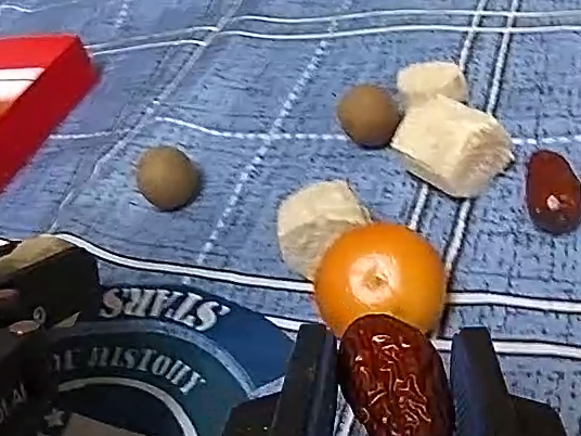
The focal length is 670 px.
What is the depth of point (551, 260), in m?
0.168
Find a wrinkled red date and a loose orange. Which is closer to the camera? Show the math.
Wrinkled red date: at (396, 388), depth ≈ 10.6 cm
Loose orange: at (379, 280), depth ≈ 14.7 cm
Depths: 10.6 < 14.7
Closer: wrinkled red date
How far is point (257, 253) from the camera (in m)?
0.193
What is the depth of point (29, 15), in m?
0.390
